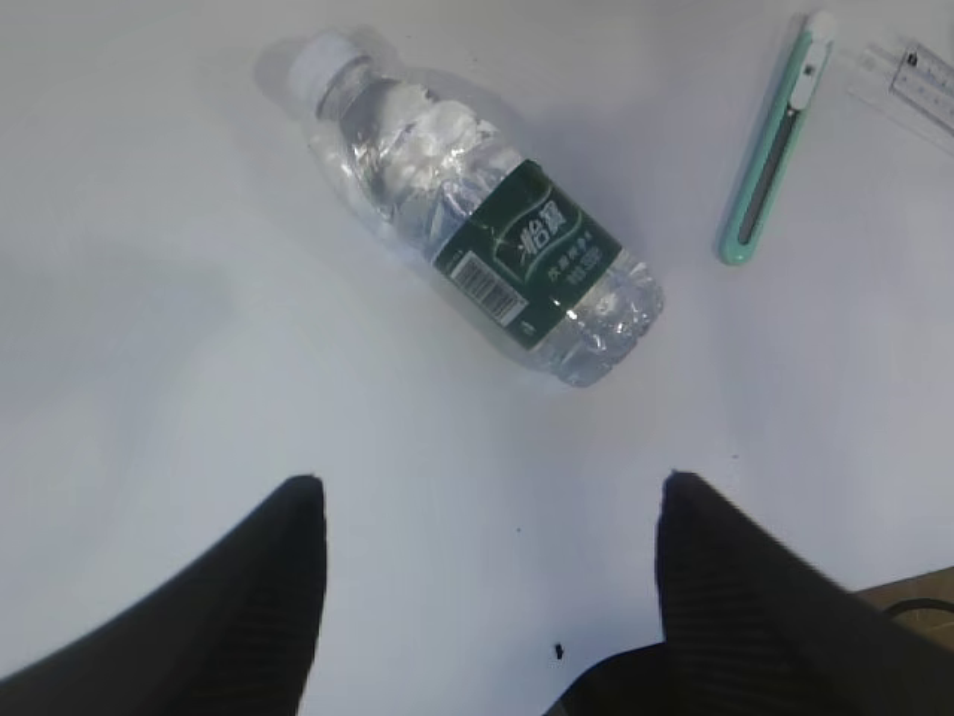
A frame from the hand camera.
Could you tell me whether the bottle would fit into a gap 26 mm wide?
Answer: No
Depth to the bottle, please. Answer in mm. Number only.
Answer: 288
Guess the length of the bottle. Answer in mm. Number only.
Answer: 178
